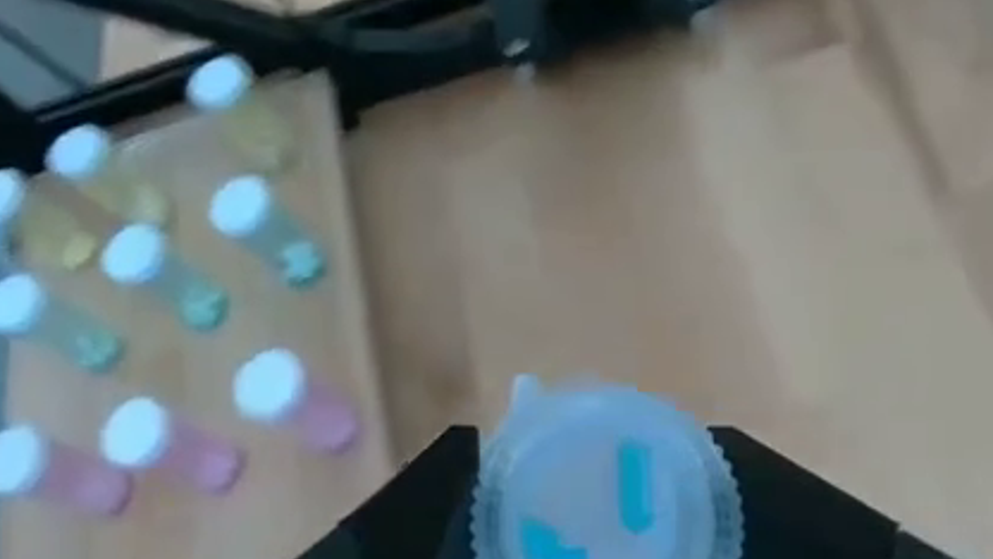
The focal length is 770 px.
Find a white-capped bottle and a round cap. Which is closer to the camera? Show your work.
White-capped bottle: at (239, 108), depth ≈ 39.9 cm
Round cap: at (270, 376), depth ≈ 29.3 cm
Comparison: 29.3 < 39.9
Closer: round cap
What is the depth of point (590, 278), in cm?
39.9
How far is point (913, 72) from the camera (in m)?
0.403
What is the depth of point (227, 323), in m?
0.383
